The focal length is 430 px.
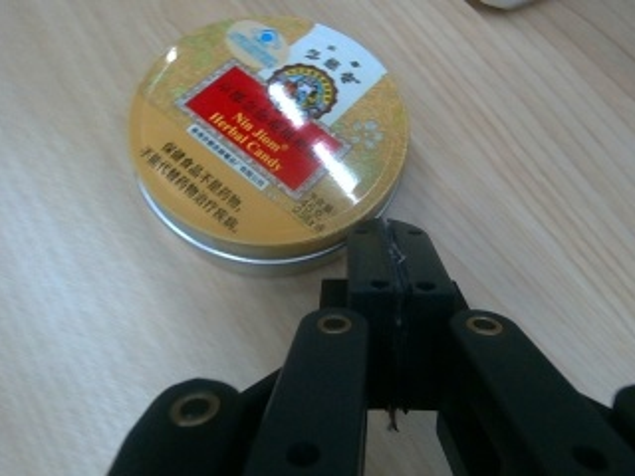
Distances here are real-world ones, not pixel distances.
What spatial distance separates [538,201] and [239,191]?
92mm

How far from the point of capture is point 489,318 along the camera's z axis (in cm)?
7.3

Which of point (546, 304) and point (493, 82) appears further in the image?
point (493, 82)

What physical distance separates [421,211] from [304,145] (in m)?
0.040

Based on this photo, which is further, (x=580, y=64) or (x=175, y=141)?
(x=580, y=64)

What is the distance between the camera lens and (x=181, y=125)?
119 mm

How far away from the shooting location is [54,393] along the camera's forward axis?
0.105 m

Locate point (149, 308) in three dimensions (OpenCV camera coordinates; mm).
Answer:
(-43, 18, 113)

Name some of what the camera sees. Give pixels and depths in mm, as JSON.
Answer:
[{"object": "round gold candy tin", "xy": [268, 145], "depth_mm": 118}]

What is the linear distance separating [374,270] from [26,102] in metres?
0.120

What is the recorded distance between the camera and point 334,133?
12.1cm

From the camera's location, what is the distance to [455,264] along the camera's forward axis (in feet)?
0.403

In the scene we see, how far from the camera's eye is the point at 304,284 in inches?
4.66

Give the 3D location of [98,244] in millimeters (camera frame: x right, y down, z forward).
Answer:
(-59, 2, 119)

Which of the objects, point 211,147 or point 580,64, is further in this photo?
point 580,64

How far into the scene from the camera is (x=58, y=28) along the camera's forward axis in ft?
0.473

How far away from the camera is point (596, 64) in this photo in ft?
0.507

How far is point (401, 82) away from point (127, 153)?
90 millimetres
